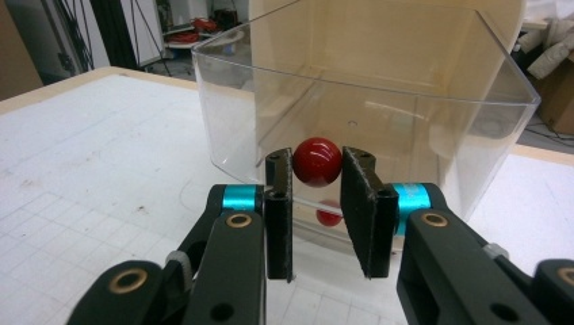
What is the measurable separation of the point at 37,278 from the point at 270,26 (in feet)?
0.784

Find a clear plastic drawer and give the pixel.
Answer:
(420, 115)

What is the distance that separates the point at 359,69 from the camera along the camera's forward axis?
31.1 centimetres

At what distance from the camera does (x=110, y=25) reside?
1.157 metres

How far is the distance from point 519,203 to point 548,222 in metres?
0.027

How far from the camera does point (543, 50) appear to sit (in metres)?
1.684

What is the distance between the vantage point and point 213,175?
30.7 cm

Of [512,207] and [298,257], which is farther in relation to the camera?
[512,207]

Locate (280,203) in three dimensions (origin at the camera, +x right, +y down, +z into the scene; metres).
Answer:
(-0.001, 0.011, 0.075)

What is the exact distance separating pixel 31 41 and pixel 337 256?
2480 mm

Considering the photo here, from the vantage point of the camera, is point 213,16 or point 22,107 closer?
point 22,107

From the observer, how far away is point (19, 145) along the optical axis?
0.342 meters

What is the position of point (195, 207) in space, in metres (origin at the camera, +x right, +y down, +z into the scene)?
(-0.083, 0.042, 0.268)

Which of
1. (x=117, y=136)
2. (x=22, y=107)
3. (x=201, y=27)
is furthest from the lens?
(x=201, y=27)

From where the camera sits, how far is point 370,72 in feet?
1.012

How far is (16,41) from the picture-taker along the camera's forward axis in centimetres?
142.2

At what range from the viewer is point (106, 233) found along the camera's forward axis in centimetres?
24.1

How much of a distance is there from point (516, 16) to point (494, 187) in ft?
0.752
